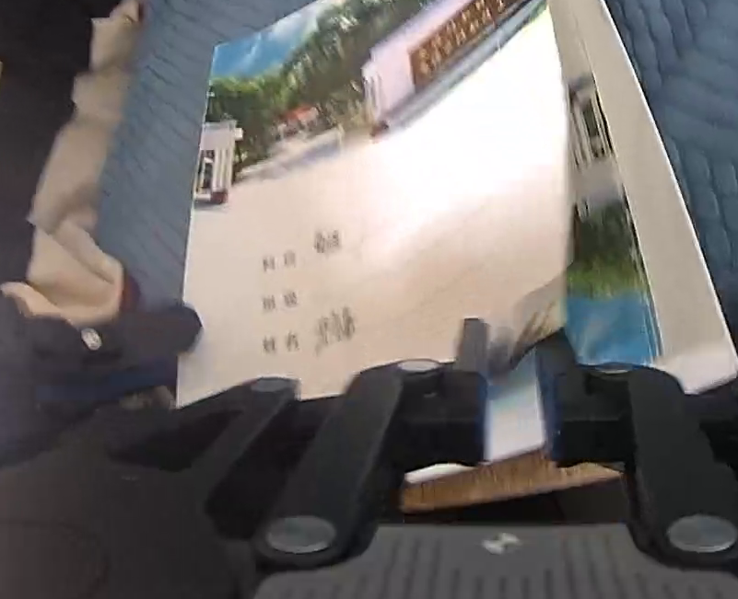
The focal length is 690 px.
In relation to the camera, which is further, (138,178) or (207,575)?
(138,178)

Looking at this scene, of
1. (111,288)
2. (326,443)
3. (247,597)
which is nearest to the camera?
(247,597)

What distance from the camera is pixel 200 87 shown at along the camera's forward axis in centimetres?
45.7

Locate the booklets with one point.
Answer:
(383, 195)

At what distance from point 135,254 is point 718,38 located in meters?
0.40

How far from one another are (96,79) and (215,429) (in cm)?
51.9

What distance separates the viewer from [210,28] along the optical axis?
46.9 cm

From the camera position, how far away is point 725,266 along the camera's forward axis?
8.03 inches

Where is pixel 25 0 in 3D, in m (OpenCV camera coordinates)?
(-0.296, -0.223, 0.464)

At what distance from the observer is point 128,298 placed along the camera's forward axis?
17.81 inches

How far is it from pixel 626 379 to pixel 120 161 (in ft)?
1.64

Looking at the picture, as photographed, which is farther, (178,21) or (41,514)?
(178,21)

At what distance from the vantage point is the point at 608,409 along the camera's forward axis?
0.09 m

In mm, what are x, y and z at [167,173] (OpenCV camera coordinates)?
(-145, -84, 460)

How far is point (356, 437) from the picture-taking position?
0.08 meters

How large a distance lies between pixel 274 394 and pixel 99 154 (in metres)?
0.49

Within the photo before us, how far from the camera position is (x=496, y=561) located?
5.8cm

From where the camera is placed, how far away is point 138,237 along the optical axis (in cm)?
46.7
